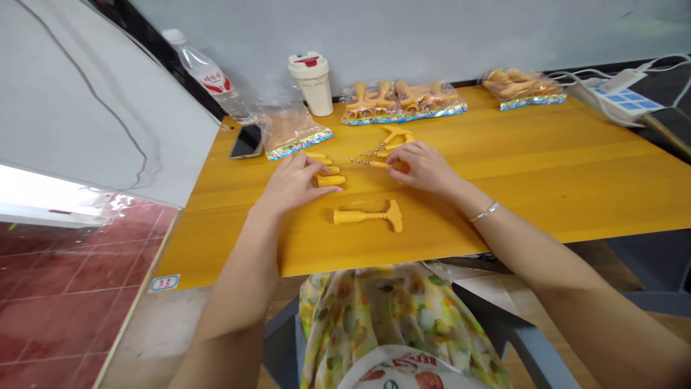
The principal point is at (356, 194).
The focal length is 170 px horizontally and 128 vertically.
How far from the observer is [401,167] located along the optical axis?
12.00 inches

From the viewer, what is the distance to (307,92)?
1.333 feet

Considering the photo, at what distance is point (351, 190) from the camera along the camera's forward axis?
1.134 feet

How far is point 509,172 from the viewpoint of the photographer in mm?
331

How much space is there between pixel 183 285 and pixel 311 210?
0.284m

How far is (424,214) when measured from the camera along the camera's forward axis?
30.8cm

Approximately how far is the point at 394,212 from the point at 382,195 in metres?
0.054

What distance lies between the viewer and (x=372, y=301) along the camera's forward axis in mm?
354

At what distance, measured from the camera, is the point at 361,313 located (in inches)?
13.28

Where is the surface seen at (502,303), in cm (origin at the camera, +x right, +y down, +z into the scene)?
(68.7, 68.2, 80.0)

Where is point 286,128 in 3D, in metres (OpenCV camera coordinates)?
(-0.162, -0.199, 0.398)

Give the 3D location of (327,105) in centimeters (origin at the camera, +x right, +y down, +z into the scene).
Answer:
(-7.6, -30.9, 45.5)

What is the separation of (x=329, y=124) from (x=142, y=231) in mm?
2077

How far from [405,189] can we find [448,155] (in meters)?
0.150

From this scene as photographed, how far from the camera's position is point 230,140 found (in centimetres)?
44.9

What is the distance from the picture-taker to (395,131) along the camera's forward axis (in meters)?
0.423

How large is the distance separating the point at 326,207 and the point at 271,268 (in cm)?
15.1

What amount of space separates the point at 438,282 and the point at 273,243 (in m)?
0.374
